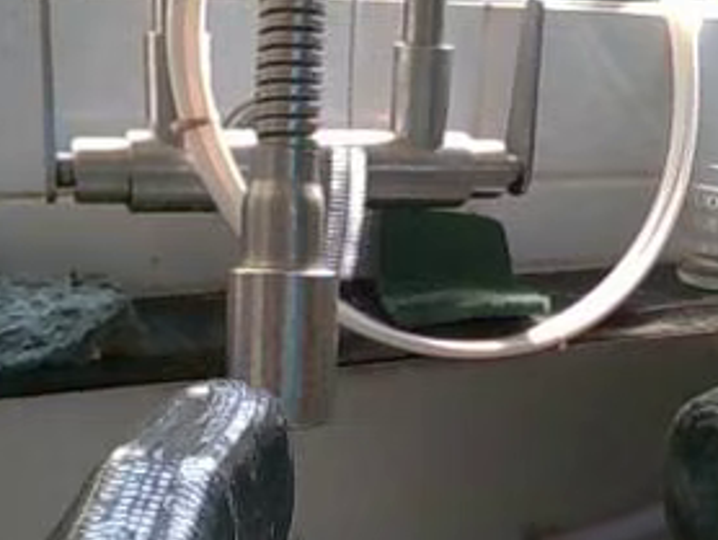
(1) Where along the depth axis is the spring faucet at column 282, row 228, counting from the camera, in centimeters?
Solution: approximately 21.3 centimeters
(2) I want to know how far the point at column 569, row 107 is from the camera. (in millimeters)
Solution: approximately 474 millimeters
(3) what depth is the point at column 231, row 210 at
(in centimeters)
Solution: approximately 36.7 centimeters
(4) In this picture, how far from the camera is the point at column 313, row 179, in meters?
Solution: approximately 0.217 meters
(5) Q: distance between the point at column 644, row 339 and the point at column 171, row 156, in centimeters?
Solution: approximately 21.2 centimeters
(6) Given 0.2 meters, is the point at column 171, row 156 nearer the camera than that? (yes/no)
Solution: no
